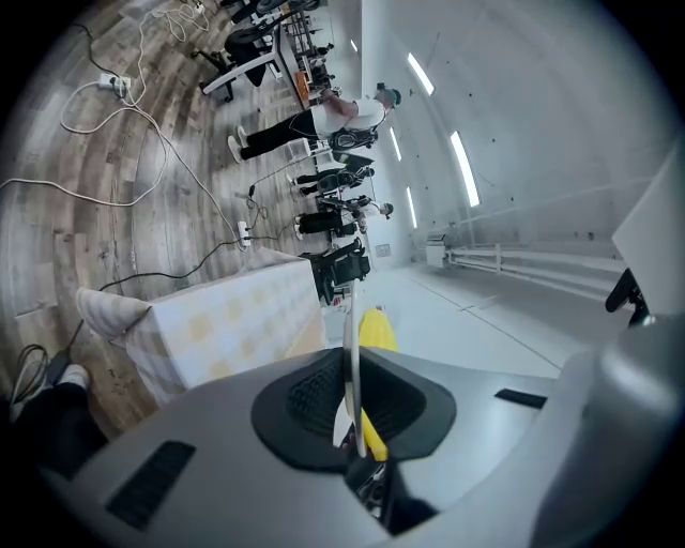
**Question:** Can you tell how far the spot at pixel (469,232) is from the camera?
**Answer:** 2.89 m.

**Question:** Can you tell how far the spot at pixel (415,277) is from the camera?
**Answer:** 3.55 m.

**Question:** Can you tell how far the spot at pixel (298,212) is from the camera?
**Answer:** 2.93 m.

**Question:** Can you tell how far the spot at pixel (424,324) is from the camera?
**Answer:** 1.63 m.

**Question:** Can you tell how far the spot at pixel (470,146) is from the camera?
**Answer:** 2.15 m.

